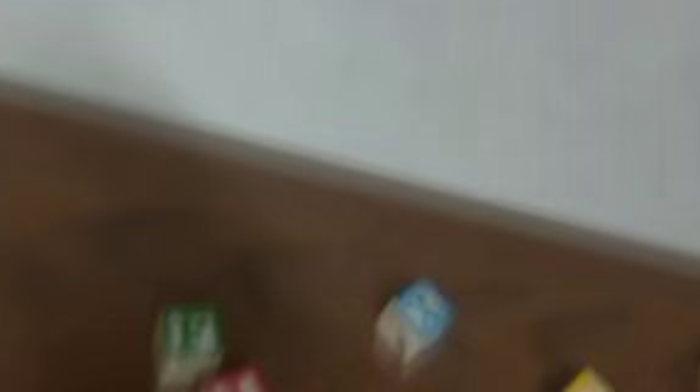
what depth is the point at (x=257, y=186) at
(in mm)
528
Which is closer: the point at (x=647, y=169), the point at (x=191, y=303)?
point at (x=191, y=303)
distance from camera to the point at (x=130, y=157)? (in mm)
508
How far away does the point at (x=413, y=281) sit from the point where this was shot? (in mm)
521
